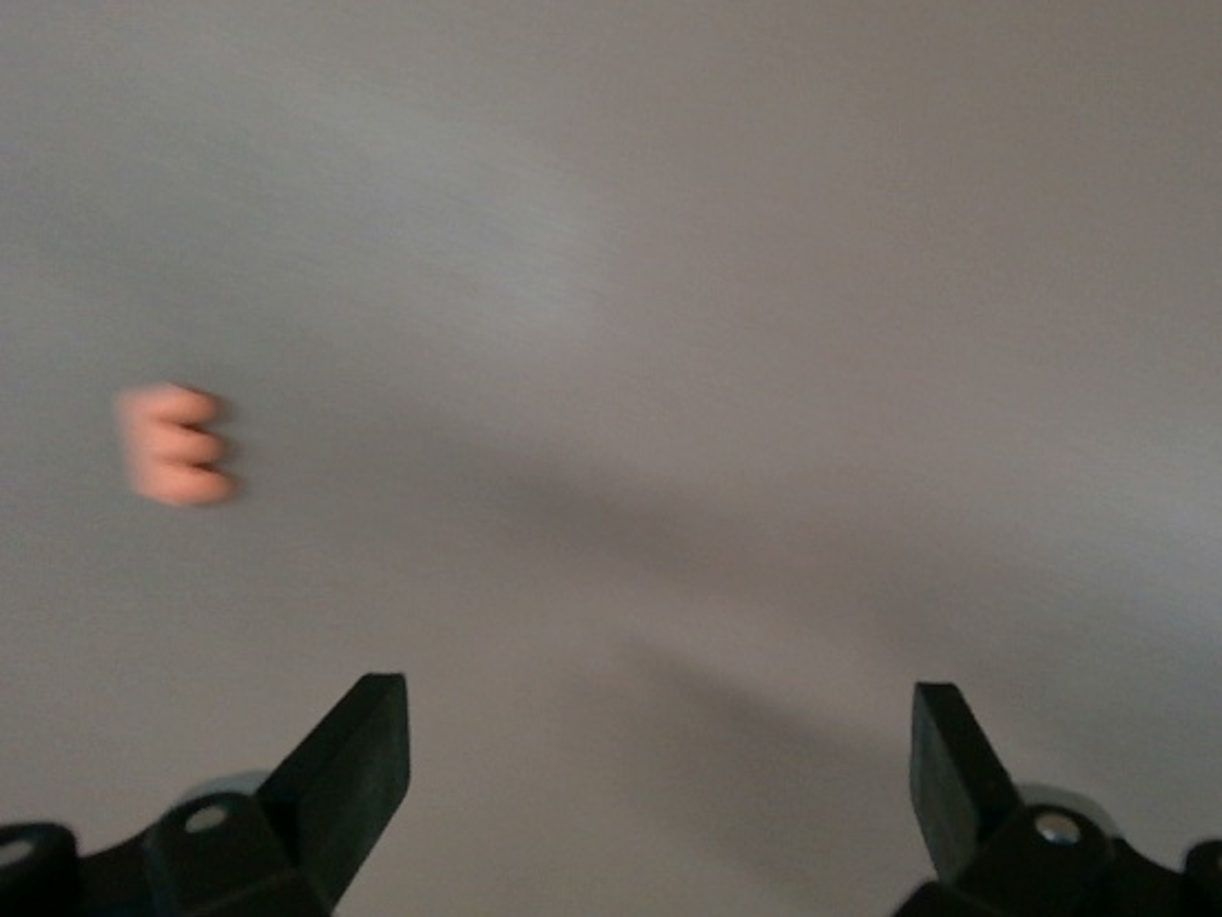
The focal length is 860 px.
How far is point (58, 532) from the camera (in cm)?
24.7
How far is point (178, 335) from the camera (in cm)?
24.7
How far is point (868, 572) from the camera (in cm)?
24.2
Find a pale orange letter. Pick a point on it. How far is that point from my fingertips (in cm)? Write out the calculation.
Where the fingertips would meet: pixel (661, 721), depth ≈ 16.4 cm
Pale orange letter: pixel (175, 444), depth ≈ 24.5 cm
Ahead = object depth - fingertip depth = 24.5 - 16.4 = 8.1 cm
Right of the fingertips ≈ -14.5 cm
Down from the fingertips ≈ -4.9 cm
Distance = √(ahead² + right² + down²) = √(8.1² + (-14.5)² + (-4.9)²) = 17.3 cm
